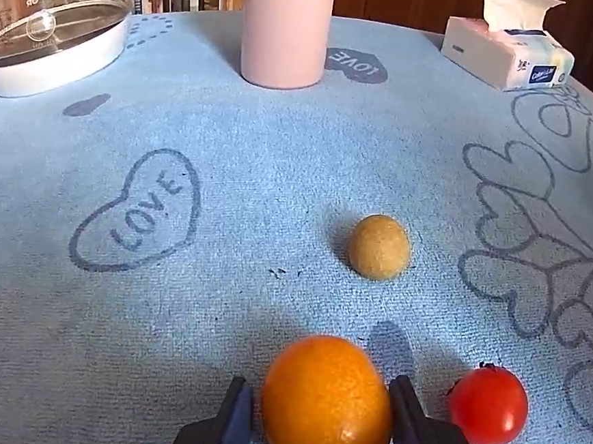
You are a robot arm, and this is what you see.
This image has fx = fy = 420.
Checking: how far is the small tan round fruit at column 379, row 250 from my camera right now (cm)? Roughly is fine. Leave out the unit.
16

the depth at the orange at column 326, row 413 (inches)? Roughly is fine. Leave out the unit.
4

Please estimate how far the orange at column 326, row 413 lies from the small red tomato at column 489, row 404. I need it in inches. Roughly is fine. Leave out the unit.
2

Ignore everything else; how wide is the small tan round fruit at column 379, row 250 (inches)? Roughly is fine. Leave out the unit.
1

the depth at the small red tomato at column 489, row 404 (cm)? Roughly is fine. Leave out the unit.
12

